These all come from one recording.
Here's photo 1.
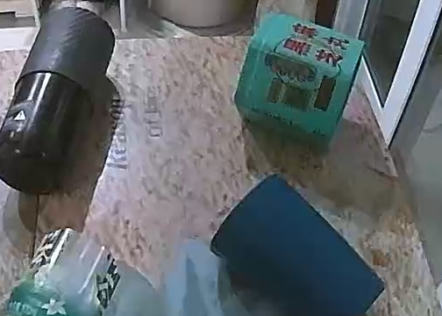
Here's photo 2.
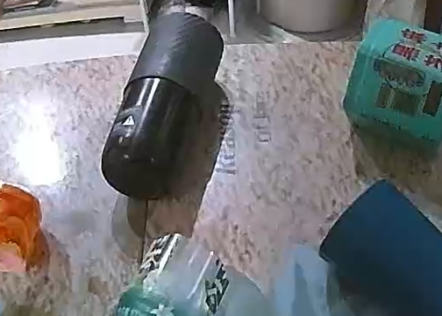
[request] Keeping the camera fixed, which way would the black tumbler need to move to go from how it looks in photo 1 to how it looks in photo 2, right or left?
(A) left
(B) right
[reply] (B)
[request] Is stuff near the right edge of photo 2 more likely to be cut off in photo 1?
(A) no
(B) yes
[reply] (A)
